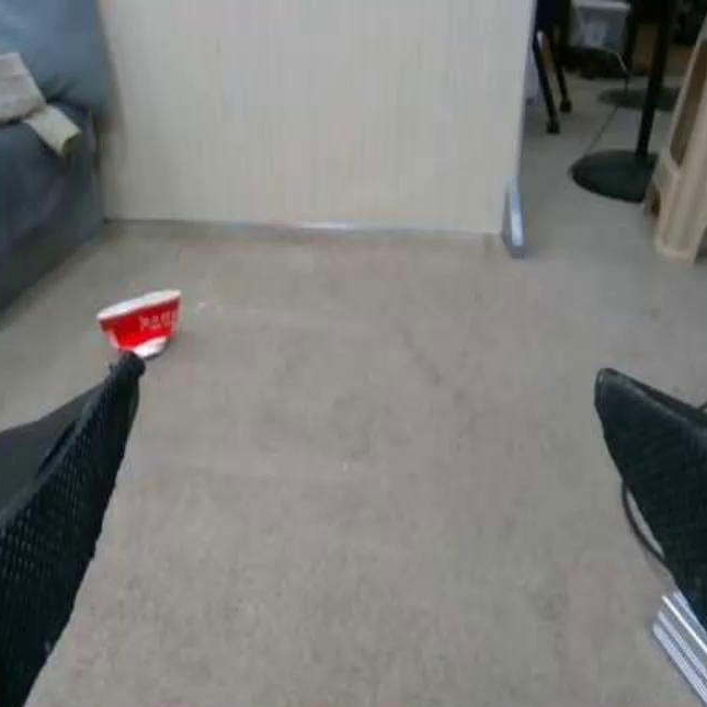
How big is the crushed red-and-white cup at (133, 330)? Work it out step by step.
Real span ~ 13.5 cm
Endpoints: (108, 339), (178, 316)
Span in pixels = sqrt((178 - 108)**2 + (339 - 316)**2) = 74 px
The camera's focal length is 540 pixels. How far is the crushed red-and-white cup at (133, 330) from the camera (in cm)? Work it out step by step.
Distance = focal length * real span / span in pixels = 540 * 13.5 / 74 = 98.5 cm
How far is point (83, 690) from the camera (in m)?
0.56
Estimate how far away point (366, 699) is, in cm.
54.9
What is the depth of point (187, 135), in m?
1.49
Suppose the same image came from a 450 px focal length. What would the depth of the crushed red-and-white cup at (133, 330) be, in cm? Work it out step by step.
Distance = focal length * real span / span in pixels = 450 * 13.5 / 74 = 82.1 cm
